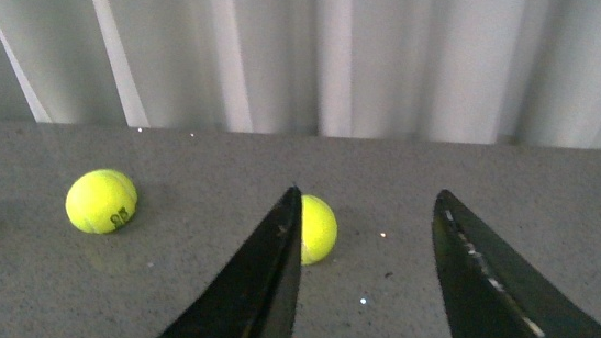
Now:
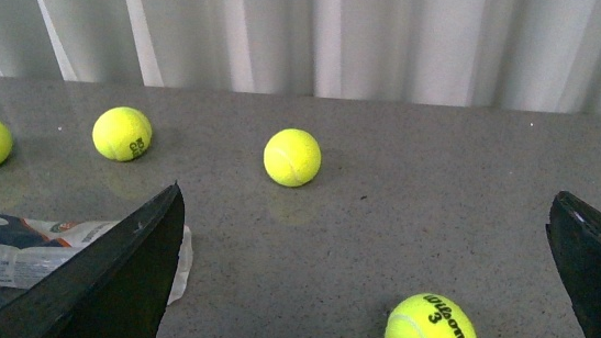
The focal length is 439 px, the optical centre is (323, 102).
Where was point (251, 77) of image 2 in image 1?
[248, 113]
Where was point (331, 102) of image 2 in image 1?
[340, 143]
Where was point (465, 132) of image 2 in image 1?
[494, 178]
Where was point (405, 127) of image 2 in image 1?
[427, 174]
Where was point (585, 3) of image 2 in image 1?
out of view
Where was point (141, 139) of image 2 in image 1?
[124, 209]
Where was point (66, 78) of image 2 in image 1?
[38, 119]
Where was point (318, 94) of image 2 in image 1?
[324, 133]
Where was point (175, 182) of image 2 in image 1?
[166, 261]
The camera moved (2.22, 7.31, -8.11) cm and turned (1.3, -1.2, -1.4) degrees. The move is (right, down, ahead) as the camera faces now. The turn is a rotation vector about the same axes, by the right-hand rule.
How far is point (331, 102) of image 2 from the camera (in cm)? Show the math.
In image 1: (340, 143)
Lens distortion: small
Corrected for the turn = (340, 143) rotated by (-1.3, 1.2, 1.4) degrees = (348, 154)
Shift in y = 154 - 102 = 52 px
Pixels from centre = 154 - 102 = 52 px
Depth = (focal length × move down - pixels from centre × move ahead) / shift = (439 × 7.31 - 52 × (-8.11)) / 52 = (3209.09 - (-421.72)) / 52 = 3630.81 / 52 = 69.8 cm
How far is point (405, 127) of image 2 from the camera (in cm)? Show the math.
In image 1: (427, 174)
Lens distortion: small
Corrected for the turn = (427, 174) rotated by (-1.3, 1.2, 1.4) degrees = (435, 187)
Shift in y = 187 - 127 = 60 px
Pixels from centre = 187 - 102 = 85 px
Depth = (focal length × move down - pixels from centre × move ahead) / shift = (439 × 7.31 - 85 × (-8.11)) / 60 = (3209.09 - (-689.35)) / 60 = 3898.44 / 60 = 65.0 cm
